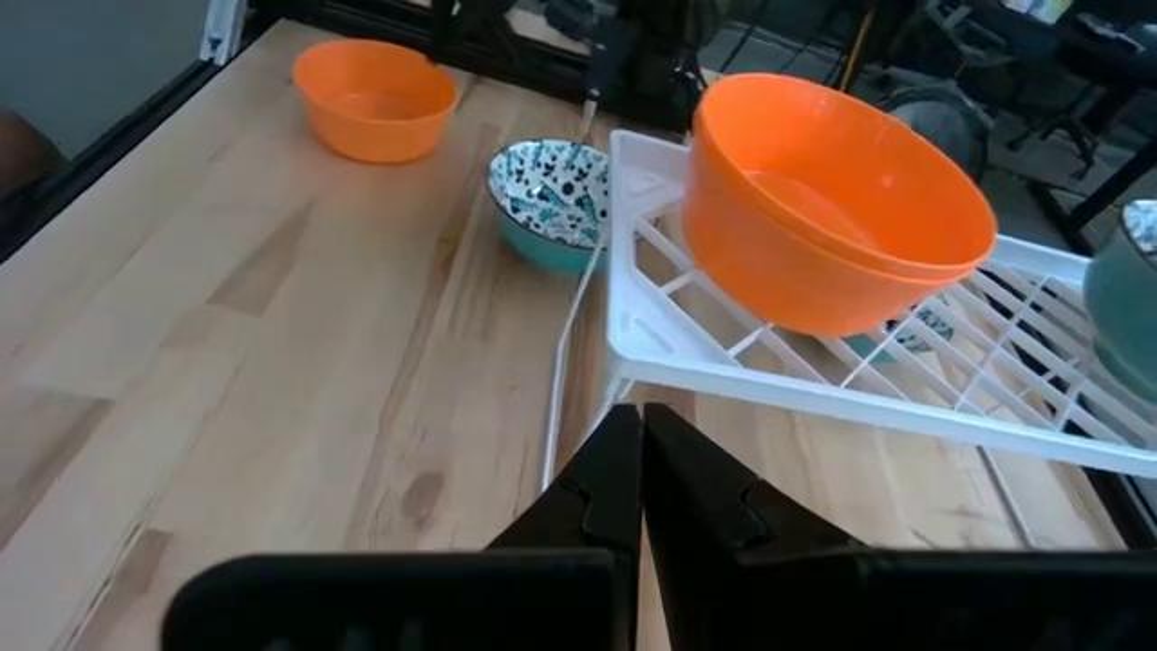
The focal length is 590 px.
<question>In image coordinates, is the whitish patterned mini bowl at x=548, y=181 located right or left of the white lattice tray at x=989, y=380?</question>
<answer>left</answer>
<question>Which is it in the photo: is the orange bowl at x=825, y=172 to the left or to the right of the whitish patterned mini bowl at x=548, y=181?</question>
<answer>right</answer>
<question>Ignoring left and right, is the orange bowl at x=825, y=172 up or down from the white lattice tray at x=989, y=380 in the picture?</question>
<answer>up</answer>
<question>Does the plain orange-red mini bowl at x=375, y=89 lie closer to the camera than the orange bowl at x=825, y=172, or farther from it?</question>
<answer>farther</answer>
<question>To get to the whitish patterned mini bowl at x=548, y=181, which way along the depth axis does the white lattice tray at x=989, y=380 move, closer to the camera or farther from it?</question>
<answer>farther</answer>
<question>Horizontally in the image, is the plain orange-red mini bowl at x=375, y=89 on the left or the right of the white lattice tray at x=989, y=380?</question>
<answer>left</answer>
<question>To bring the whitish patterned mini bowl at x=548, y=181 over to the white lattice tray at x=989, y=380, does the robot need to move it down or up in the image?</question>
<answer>down</answer>
